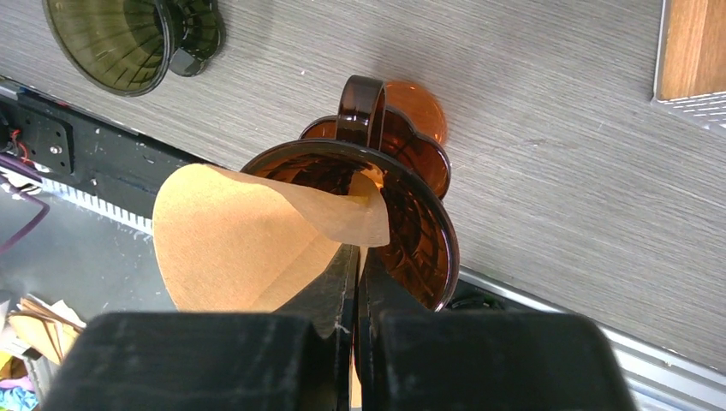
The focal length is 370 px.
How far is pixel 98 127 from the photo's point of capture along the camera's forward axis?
41.8 cm

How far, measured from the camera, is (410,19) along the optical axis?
29.5cm

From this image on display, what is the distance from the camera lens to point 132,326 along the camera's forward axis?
3.3 cm

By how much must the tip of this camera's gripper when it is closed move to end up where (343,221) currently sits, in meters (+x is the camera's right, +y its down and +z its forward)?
(-0.004, -0.012, -0.020)

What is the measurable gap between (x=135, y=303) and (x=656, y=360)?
677 millimetres

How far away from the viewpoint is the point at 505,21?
28.1cm

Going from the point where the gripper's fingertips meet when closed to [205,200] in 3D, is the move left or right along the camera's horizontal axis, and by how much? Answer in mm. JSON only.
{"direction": "left", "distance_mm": 53}

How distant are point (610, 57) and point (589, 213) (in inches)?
5.28

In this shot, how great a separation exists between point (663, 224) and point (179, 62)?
1.509ft

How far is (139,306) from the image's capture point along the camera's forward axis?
21.71 inches

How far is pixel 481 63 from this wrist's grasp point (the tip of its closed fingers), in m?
0.222

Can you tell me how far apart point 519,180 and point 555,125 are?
5.6 centimetres

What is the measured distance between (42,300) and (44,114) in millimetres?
364

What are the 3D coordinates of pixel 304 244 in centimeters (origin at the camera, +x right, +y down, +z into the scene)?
(-2.2, 1.3, 13.1)

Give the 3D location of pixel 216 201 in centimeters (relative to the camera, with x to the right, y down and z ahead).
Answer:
(-5.3, -0.2, 13.0)

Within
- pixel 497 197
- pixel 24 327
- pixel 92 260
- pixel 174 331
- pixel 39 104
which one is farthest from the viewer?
pixel 24 327

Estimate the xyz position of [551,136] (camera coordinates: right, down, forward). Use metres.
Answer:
(0.158, -0.060, 0.312)

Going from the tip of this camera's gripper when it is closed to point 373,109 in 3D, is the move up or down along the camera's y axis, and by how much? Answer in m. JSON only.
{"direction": "up", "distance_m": 0.053}

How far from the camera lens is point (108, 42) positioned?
30.9 cm

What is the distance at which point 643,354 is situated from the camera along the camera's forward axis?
1.290 feet

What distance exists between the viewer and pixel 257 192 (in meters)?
0.129

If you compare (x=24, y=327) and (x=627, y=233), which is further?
(x=24, y=327)

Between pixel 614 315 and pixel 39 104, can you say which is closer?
pixel 614 315

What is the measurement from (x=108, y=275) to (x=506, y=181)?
21.94 inches

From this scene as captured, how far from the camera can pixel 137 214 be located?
1.524ft

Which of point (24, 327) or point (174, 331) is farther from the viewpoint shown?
point (24, 327)

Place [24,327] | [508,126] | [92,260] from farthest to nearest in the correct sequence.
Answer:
[24,327], [92,260], [508,126]
